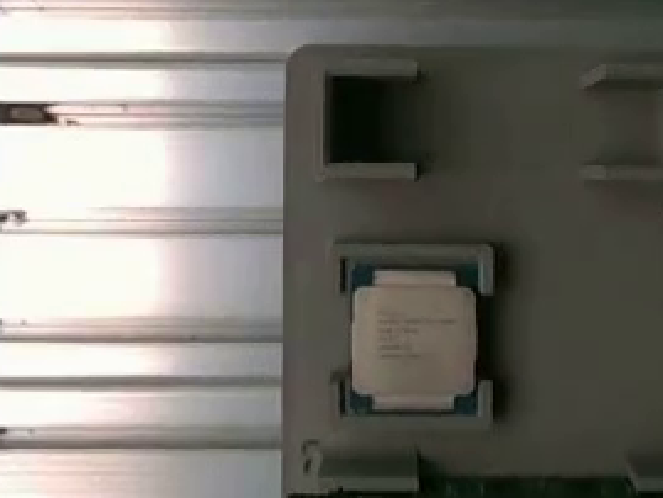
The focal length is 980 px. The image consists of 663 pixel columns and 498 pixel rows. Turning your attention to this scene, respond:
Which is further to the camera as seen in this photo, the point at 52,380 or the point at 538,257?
the point at 52,380

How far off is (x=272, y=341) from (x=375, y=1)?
0.428ft

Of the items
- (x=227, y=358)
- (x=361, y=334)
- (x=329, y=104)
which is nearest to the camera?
(x=329, y=104)

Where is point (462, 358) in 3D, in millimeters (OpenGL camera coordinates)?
(46, -38, -342)

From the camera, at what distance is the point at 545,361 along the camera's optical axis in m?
0.35

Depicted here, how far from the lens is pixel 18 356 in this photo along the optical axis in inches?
14.83

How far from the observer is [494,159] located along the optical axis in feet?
1.14

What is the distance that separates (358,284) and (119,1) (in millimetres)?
137

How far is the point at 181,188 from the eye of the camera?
1.196 ft

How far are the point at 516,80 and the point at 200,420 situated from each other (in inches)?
6.69

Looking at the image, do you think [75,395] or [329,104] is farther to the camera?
[75,395]

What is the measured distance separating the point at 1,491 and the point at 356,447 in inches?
5.22

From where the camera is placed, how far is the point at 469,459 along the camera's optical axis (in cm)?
36.0

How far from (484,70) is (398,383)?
115 mm

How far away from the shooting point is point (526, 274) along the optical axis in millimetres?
351

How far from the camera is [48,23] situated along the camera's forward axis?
0.36 meters

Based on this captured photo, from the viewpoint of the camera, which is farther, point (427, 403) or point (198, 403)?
point (198, 403)

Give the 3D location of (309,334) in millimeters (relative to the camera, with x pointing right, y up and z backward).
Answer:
(-7, -30, -359)

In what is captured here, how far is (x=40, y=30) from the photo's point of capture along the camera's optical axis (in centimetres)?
36.3

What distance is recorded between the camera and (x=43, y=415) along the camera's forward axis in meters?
0.38

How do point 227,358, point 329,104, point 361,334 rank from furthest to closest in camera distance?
point 227,358
point 361,334
point 329,104

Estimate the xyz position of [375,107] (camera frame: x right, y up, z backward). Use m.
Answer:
(0.016, 0.051, -0.349)

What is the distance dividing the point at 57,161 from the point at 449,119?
0.14m
